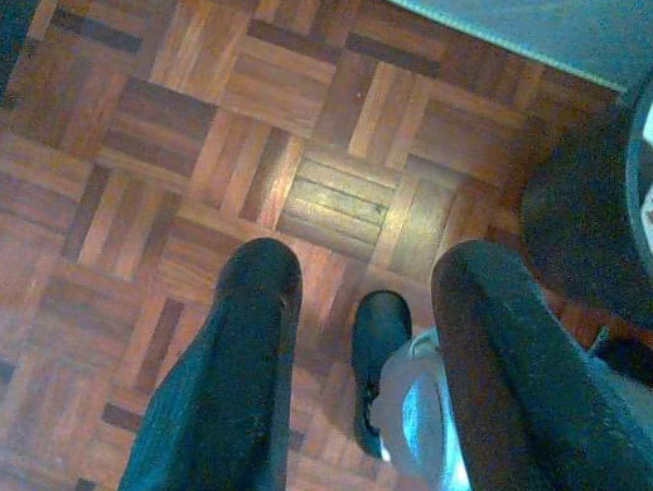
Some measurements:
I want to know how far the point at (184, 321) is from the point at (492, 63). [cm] ~50.3 centimetres
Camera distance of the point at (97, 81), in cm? ~65.0 centimetres
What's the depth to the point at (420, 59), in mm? ~641 millimetres
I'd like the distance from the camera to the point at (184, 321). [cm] ~64.1 centimetres
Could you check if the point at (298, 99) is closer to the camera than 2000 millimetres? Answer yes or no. yes
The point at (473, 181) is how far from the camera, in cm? ~64.2 centimetres
